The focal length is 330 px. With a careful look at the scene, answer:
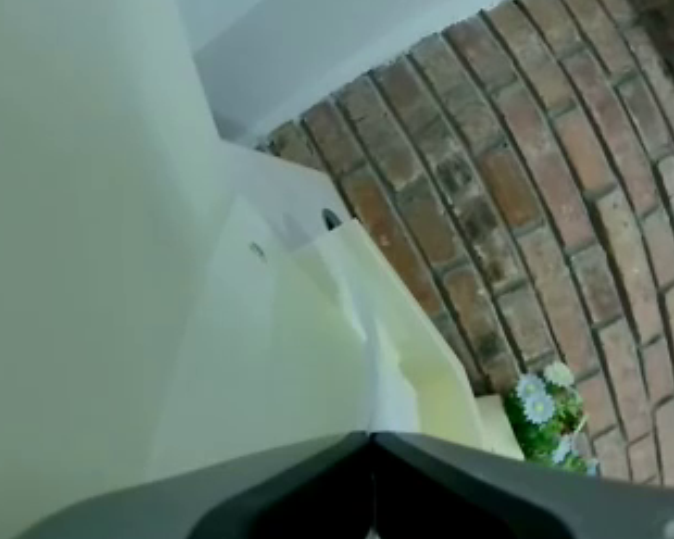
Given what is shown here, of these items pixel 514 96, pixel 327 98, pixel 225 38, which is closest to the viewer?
pixel 225 38

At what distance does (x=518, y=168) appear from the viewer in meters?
0.375

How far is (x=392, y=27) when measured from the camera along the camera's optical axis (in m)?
0.354

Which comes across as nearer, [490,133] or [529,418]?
[529,418]

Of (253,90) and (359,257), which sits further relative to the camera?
(253,90)

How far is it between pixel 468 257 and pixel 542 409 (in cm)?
20.7

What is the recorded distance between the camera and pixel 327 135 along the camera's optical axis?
0.429 m

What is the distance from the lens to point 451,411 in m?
0.271

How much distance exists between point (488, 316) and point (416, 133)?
26.3 centimetres

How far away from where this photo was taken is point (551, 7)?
320mm

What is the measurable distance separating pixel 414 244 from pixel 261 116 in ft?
0.897

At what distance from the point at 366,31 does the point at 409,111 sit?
0.115 m

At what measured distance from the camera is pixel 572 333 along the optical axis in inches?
15.41

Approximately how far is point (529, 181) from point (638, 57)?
0.253 metres

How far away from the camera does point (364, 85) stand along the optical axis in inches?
15.92

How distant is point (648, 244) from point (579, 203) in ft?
0.410

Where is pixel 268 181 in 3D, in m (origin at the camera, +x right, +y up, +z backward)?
(-0.055, 0.071, -0.257)

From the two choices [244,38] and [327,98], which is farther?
[327,98]

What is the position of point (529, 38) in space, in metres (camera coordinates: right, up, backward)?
(0.249, 0.307, -0.338)

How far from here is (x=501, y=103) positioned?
36.5cm

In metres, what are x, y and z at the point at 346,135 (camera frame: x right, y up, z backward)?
(0.012, 0.180, -0.423)

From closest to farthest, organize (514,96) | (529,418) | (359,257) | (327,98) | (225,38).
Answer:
(359,257) → (225,38) → (529,418) → (514,96) → (327,98)

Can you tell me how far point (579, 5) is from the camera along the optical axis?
1.008 feet
